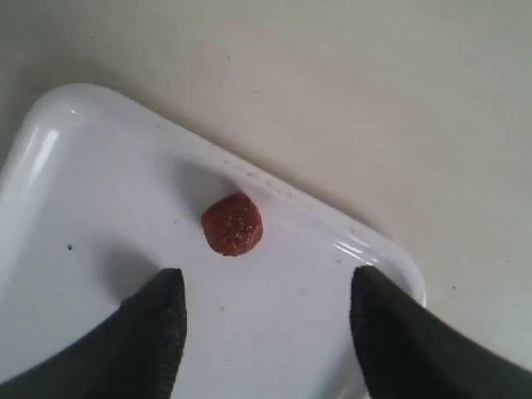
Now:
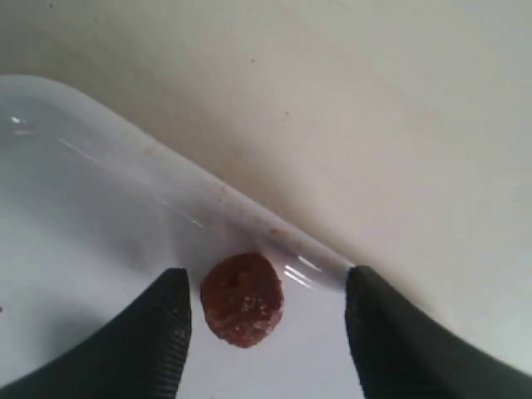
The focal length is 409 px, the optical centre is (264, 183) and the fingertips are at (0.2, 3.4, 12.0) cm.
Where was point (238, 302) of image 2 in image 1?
[230, 227]
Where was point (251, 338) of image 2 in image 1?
[240, 249]
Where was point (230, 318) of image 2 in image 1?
[224, 238]
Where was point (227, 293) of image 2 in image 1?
[221, 222]
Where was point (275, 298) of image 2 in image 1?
[256, 221]
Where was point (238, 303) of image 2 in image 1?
[230, 228]
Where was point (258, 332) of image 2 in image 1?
[245, 244]
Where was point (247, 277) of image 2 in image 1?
[235, 210]
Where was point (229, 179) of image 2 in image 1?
[215, 141]
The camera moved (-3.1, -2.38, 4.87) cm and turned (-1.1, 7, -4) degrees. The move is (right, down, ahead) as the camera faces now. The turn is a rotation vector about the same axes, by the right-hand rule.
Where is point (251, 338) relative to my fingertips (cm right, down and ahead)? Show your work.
Match in image 1: (240, 249)
Lens distortion: small
Without the rotation = (240, 249) rotated by (1.1, -7, 4) degrees = (185, 238)
Parallax in y = 238 - 338 = -100 px
Pixels from centre = 238 - 183 = 55 px
Depth = (focal length · move down - pixels from centre · move ahead) / parallax = (409 · (-2.38) - 55 · 4.87) / (-100) = (-973.42 - 267.85) / (-100) = -1241.27 / (-100) = 12.4 cm
Right of the camera = (x - centre x) · depth / focal length = (251 - 264) · 12.4 / 409 = -0.4 cm
Down from the camera = (y - centre y) · depth / focal length = (338 - 183) · 12.4 / 409 = 4.7 cm
Offset = (right, down, depth) - fingertips = (-0.4, 4.7, 12.4) - (0.2, 3.4, 12.0) = (-0.6, 1.3, 0.4) cm
Is that point where the fingertips would close? maybe
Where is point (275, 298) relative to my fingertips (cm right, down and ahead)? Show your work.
Match in image 1: (256, 221)
Lens distortion: small
Without the rotation = (256, 221) rotated by (1.1, -7, 4) degrees = (203, 211)
Parallax in y = 211 - 298 = -87 px
Pixels from centre = 211 - 183 = 28 px
Depth = (focal length · move down - pixels from centre · move ahead) / parallax = (409 · (-2.38) - 28 · 4.87) / (-87) = (-973.42 - 136.36) / (-87) = -1109.78 / (-87) = 12.8 cm
Right of the camera = (x - centre x) · depth / focal length = (275 - 264) · 12.8 / 409 = 0.3 cm
Down from the camera = (y - centre y) · depth / focal length = (298 - 183) · 12.8 / 409 = 3.6 cm
Offset = (right, down, depth) - fingertips = (0.3, 3.6, 12.8) - (0.2, 3.4, 12.0) = (0.1, 0.2, 0.8) cm
Is that point where the fingertips would close? maybe
